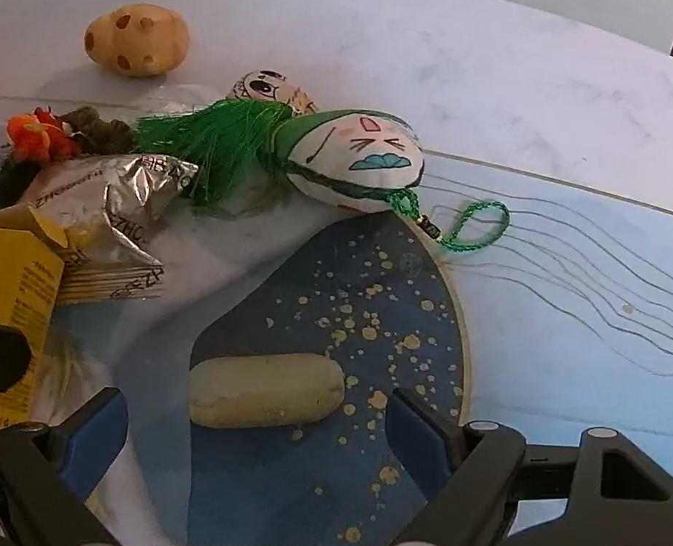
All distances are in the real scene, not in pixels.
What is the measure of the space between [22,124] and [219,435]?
175 mm

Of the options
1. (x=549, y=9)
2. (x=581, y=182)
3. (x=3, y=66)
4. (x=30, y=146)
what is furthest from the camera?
(x=549, y=9)

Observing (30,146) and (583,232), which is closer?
(30,146)

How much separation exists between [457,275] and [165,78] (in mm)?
228

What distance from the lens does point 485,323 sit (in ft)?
0.714

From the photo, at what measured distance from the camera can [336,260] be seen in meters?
0.233

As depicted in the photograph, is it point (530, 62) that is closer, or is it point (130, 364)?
point (130, 364)

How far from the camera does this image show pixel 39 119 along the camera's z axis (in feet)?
0.779

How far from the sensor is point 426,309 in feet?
0.720

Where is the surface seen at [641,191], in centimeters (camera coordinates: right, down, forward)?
(18.5, -4.8, 28.9)

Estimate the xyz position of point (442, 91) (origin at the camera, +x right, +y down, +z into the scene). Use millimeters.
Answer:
(71, -116, 336)

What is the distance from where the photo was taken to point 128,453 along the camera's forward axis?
0.167 m

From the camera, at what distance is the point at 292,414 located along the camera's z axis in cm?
17.2

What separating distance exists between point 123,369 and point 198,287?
0.155 feet

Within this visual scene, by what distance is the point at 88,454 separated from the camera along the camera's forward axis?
9.4 cm

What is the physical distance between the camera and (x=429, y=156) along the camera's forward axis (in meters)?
0.288

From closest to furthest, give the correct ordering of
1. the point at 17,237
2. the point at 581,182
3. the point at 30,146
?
the point at 17,237 → the point at 30,146 → the point at 581,182

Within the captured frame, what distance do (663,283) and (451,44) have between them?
0.241 m

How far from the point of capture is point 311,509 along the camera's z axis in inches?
6.40

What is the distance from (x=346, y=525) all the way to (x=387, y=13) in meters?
0.392

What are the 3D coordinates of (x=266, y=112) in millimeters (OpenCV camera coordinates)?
(-31, -72, 237)

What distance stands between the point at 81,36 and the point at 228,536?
0.391m

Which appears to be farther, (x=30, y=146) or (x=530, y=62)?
(x=530, y=62)
